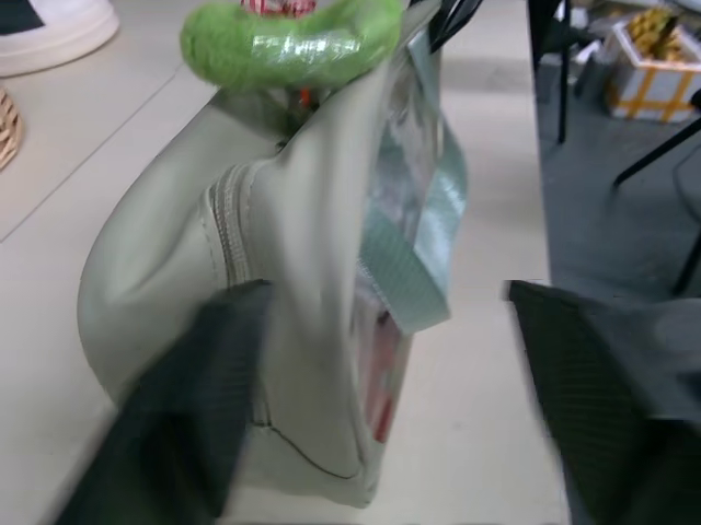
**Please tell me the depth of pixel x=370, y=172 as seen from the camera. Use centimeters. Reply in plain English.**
Pixel x=370, y=172 sits 12.3 cm from the camera.

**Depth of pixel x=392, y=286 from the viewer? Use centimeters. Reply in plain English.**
Measured from the camera, pixel x=392, y=286 is 15.8 cm away.

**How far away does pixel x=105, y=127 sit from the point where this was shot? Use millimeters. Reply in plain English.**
From the viewpoint of this photo, pixel x=105, y=127 is 391 mm away.

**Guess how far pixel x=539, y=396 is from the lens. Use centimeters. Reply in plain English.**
The camera is separated from pixel x=539, y=396 by 9.0 cm.

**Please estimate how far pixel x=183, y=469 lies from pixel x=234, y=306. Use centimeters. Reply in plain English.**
Measured in 3D, the distance from pixel x=183, y=469 to pixel x=234, y=306 is 3.2 cm.

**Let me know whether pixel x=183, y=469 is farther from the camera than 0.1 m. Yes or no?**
No.

